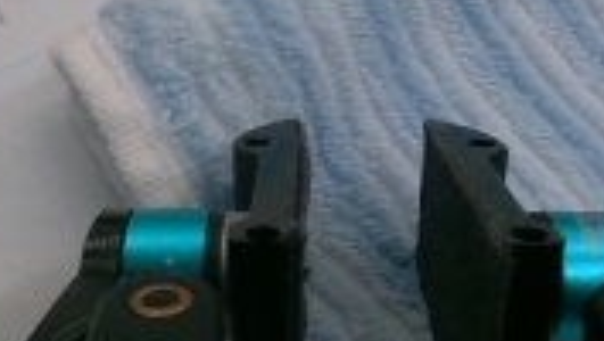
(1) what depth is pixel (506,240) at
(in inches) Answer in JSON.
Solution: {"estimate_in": 2.9}
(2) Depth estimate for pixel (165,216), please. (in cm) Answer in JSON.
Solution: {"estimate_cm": 8.4}
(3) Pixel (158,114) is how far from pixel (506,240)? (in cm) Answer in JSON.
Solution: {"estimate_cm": 5.2}
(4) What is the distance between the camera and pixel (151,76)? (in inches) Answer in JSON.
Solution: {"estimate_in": 4.3}
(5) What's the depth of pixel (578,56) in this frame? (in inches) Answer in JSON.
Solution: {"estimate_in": 5.8}
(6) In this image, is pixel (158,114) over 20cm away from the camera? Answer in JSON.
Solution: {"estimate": false}
